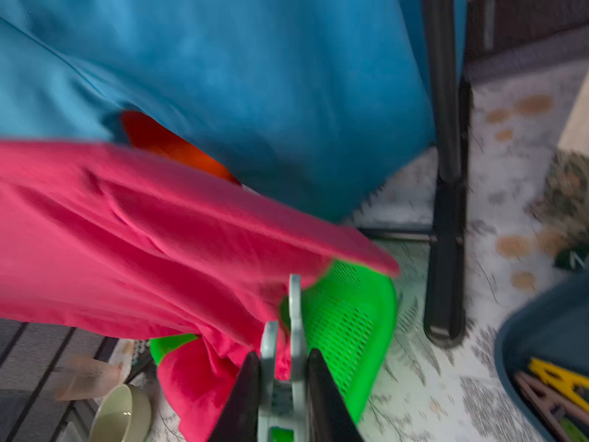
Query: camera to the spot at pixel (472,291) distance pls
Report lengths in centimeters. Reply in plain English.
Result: The camera sees the spot at pixel (472,291) at a depth of 30.5 cm.
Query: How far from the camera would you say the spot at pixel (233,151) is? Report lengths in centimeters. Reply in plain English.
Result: The spot at pixel (233,151) is at a depth of 26.4 cm.
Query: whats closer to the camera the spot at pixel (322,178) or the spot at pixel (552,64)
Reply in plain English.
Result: When the spot at pixel (322,178) and the spot at pixel (552,64) are compared by distance to the camera, the closer is the spot at pixel (322,178).
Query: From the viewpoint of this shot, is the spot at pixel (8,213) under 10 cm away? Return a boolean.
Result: false
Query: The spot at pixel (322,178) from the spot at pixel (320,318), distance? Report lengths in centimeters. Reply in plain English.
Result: The distance of the spot at pixel (322,178) from the spot at pixel (320,318) is about 19.4 cm.
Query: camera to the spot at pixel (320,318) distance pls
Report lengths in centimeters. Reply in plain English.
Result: The image puts the spot at pixel (320,318) at a depth of 37.6 cm.
